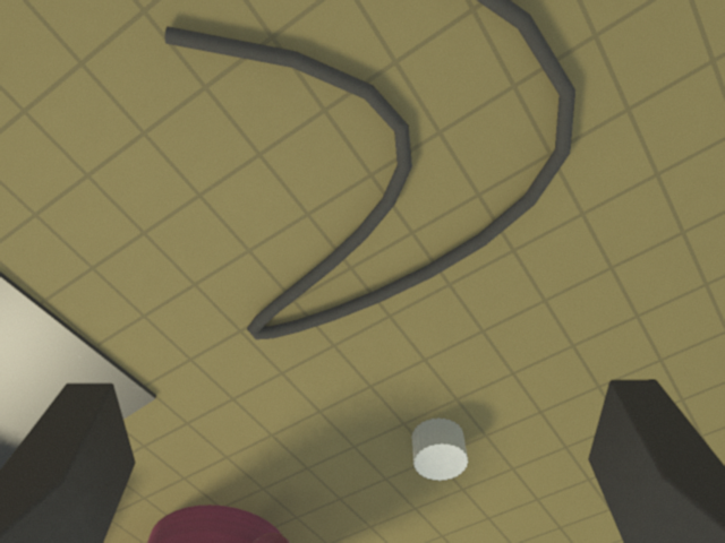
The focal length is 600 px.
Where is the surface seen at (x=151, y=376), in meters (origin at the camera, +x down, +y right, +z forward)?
(0.043, -0.087, 0.247)

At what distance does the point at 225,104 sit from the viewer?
0.187 meters

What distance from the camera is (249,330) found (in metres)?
0.228

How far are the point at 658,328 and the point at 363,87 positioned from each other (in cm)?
14.7

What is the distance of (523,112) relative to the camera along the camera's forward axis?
187mm

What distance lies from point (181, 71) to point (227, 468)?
0.179 meters

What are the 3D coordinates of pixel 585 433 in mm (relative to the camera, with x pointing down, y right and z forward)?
(71, 97, 263)

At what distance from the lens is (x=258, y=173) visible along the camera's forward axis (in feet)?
0.653

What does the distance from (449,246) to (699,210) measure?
85 millimetres

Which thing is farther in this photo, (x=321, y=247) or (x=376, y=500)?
(x=376, y=500)

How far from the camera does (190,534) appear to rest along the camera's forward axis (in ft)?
0.912

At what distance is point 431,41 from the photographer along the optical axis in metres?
0.176

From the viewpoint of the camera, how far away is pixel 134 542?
0.308 m

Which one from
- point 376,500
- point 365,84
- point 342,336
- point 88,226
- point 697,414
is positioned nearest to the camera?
point 365,84

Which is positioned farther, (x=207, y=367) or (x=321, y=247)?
(x=207, y=367)

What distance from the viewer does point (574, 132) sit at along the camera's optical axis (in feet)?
0.625

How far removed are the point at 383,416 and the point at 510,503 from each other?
0.278 feet
